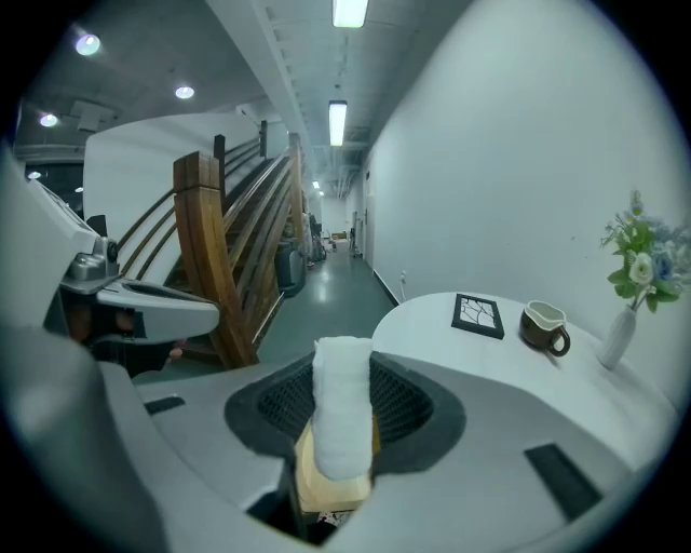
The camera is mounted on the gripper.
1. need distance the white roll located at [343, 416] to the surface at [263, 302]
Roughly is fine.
roughly 5 ft
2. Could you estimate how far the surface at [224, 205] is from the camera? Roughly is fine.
roughly 7 ft
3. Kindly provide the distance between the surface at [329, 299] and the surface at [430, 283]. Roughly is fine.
roughly 4 ft
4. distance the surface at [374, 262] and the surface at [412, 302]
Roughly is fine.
roughly 8 ft
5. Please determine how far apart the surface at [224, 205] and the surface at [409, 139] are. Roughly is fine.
roughly 9 ft
